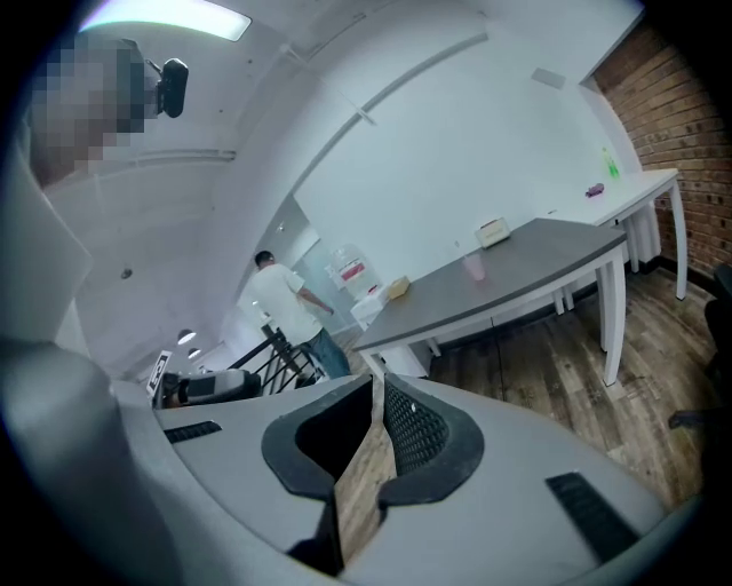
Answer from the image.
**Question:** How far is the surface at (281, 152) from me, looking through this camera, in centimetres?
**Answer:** Maybe 128.9 cm.

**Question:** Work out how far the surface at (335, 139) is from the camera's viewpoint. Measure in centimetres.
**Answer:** 111.0 cm.

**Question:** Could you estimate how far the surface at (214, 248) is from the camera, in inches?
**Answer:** Somewhere near 96.8 in.

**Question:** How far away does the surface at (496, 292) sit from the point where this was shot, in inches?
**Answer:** Close to 19.2 in.

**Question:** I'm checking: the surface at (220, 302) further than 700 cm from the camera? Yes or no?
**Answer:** no

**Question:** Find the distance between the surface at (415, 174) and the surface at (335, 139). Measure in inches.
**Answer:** It comes to 28.9 in.

